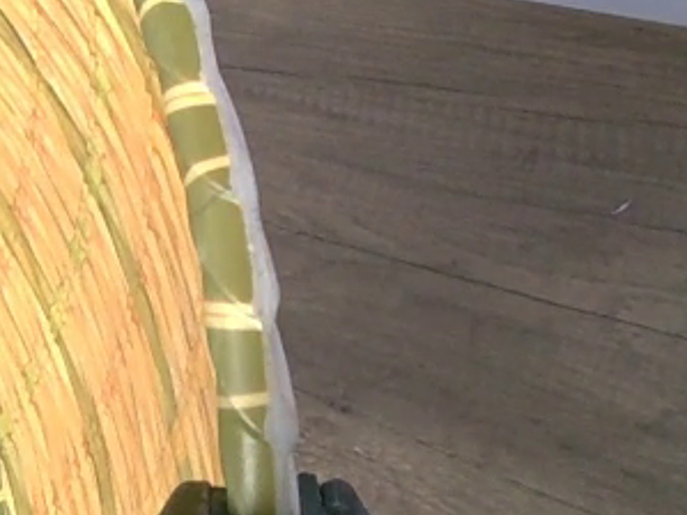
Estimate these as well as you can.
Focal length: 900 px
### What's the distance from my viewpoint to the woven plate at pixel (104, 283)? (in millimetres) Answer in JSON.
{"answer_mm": 156}

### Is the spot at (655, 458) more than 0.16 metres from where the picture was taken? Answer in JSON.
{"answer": true}

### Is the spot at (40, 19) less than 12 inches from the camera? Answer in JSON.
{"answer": true}

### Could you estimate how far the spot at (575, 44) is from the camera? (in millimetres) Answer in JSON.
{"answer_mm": 467}

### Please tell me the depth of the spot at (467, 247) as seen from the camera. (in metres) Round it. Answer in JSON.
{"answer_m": 0.42}

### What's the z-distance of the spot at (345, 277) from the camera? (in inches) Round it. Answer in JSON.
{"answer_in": 16}

